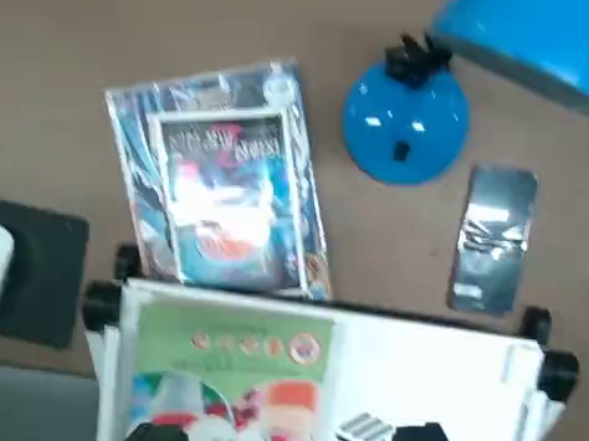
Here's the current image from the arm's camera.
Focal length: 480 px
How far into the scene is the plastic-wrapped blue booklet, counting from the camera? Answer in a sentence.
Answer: It's 51.7 cm away.
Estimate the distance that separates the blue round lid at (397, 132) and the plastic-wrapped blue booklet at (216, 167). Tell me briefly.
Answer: About 20.1 cm.
